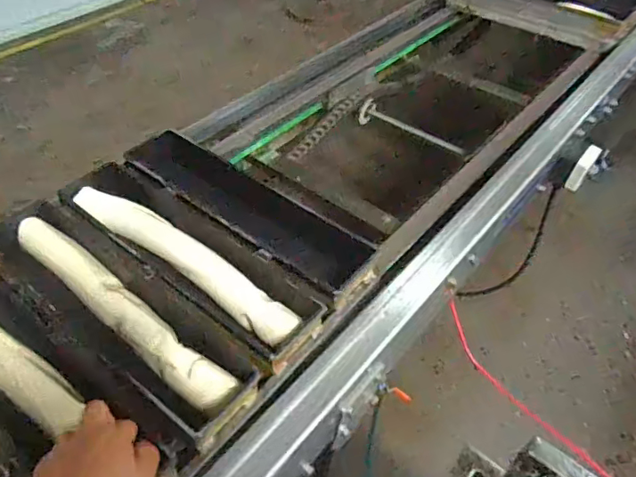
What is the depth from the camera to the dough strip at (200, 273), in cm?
64.7
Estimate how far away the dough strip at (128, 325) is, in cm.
58.9
